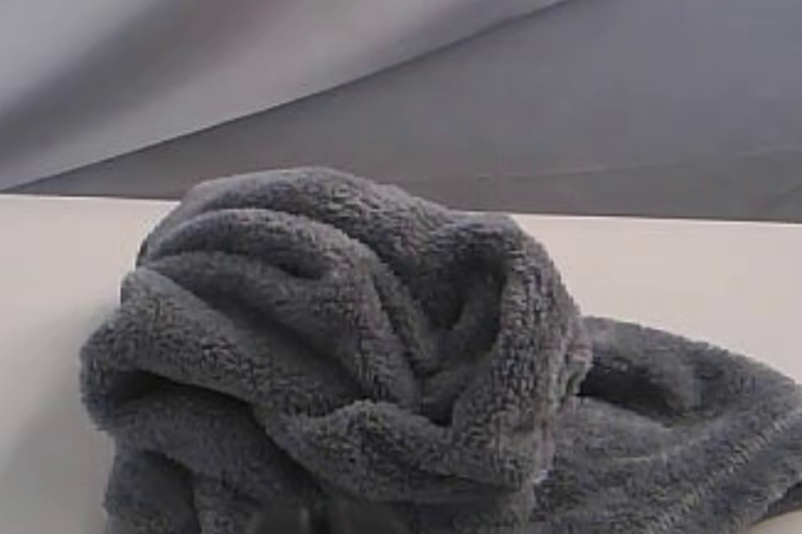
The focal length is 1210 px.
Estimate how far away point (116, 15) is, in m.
1.059
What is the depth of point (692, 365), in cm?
47.6
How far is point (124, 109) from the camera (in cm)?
110.6
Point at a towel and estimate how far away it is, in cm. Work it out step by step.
Location: (389, 387)
Endpoints: (85, 347), (753, 525)
Apparent size = √((753 - 85)² + (525 - 347)²) = 691 px
Real size ≈ 24.4 cm
Depth = focal length · real size / apparent size = 1210 · 24.4 / 691 = 42.7 cm
